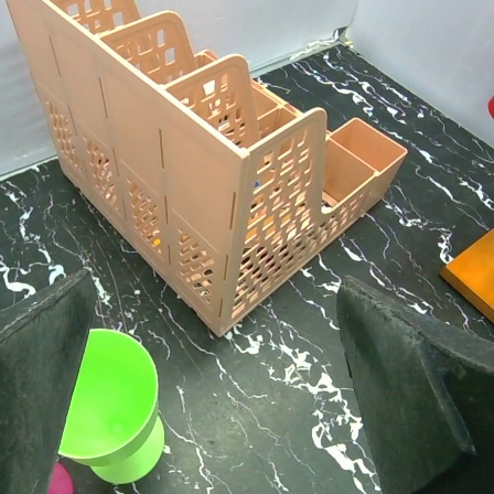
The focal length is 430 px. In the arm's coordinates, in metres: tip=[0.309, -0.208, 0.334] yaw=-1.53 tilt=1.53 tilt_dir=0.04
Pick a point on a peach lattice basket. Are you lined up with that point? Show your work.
Peach lattice basket: at (229, 185)
Where the gripper would land if it went straight down: (190, 460)
Error right in the image ≈ 0.015 m
Error up in the image ≈ 0.119 m
Image right, in the arm's axes = (cos(yaw), sin(yaw)) = (cos(-1.53), sin(-1.53)) = (0.041, -0.999)
Image up, in the arm's axes = (-sin(yaw), cos(yaw)) = (0.999, 0.041)
Move = error right × image right + error up × image up = 0.015 × (0.041, -0.999) + 0.119 × (0.999, 0.041) = (0.119, -0.010) m
Goal = tip + move = (0.309, -0.208) + (0.119, -0.010) = (0.428, -0.218) m
Length of the move = √(0.119² + (-0.010)²) = 0.119 m
Lined up (within 0.02 m)? 0.119 ≥ 0.02, so no
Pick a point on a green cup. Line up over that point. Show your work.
Green cup: at (114, 432)
Where the gripper would land if it went straight down: (190, 460)
Error right in the image ≈ -0.052 m
Error up in the image ≈ -0.012 m (as if seen from straight overhead; perspective puts the point's pixel above the landing spot)
Image right, in the arm's axes = (cos(yaw), sin(yaw)) = (cos(-1.53), sin(-1.53)) = (0.041, -0.999)
Image up, in the arm's axes = (-sin(yaw), cos(yaw)) = (0.999, 0.041)
Move = error right × image right + error up × image up = -0.052 × (0.041, -0.999) + (-0.012) × (0.999, 0.041) = (-0.014, 0.051) m
Goal = tip + move = (0.309, -0.208) + (-0.014, 0.051) = (0.295, -0.157) m
Length of the move = √((-0.014)² + 0.051²) = 0.053 m
Lined up to begin with (within 0.02 m)? 0.053 ≥ 0.02, so no
